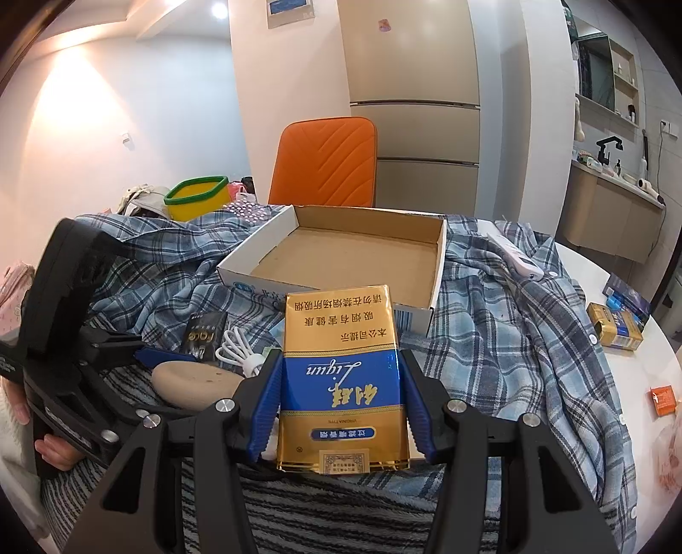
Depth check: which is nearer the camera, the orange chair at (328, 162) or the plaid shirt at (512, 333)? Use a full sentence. Between the orange chair at (328, 162) and the plaid shirt at (512, 333), the one that comes first in depth is the plaid shirt.
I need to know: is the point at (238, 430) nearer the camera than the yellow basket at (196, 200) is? yes
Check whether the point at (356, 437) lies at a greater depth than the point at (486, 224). no
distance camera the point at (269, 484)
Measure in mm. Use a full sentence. The range from the camera to the point at (269, 484) is 116 mm.
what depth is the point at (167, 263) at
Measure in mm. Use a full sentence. Looking through the camera, the point at (167, 263) is about 302 mm away.
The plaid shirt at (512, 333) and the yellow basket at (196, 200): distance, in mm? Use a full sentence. A string stretched from the plaid shirt at (512, 333) to the yellow basket at (196, 200) would measure 534 mm.
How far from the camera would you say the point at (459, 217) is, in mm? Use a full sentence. The distance between the camera and the point at (459, 217) comes out to 427 mm.
